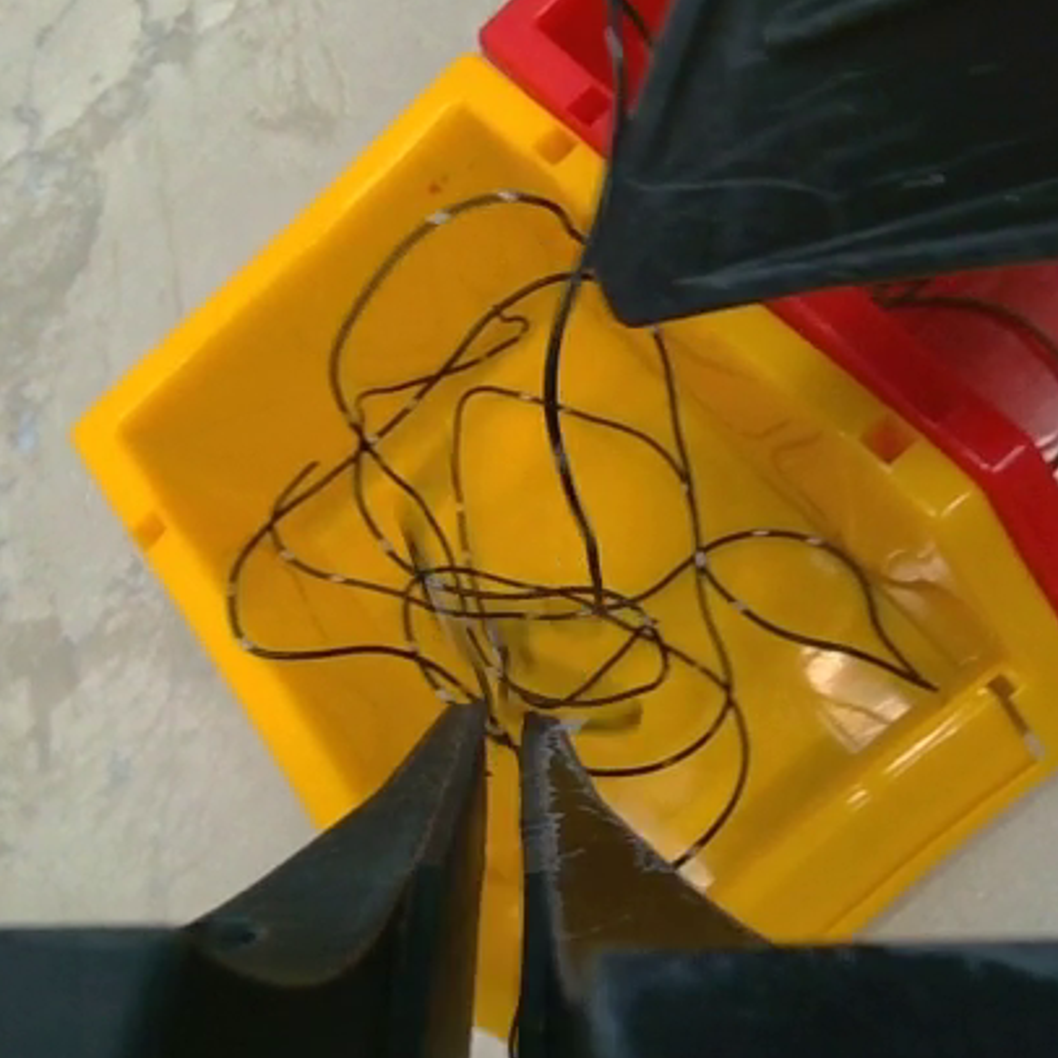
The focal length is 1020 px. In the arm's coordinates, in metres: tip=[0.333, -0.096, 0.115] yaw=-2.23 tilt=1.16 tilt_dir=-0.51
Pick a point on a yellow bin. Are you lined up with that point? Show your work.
Yellow bin: pixel (871, 772)
Going straight down, the gripper lands at: (655, 785)
Error right in the image ≈ 0.050 m
Error up in the image ≈ -0.003 m
Image right, in the arm's axes = (cos(yaw), sin(yaw)) = (cos(-2.23), sin(-2.23)) = (-0.612, -0.790)
Image up, in the arm's axes = (-sin(yaw), cos(yaw)) = (0.790, -0.612)
Move = error right * image right + error up * image up = 0.050 * (-0.612, -0.790) + (-0.003) * (0.790, -0.612) = (-0.033, -0.038) m
Goal = tip + move = (0.333, -0.096) + (-0.033, -0.038) = (0.300, -0.134) m
Distance to move = sqrt((-0.033)^2 + (-0.038)^2) = 0.050 m
Lined up (within 0.02 m)? 0.050 >= 0.02, so no
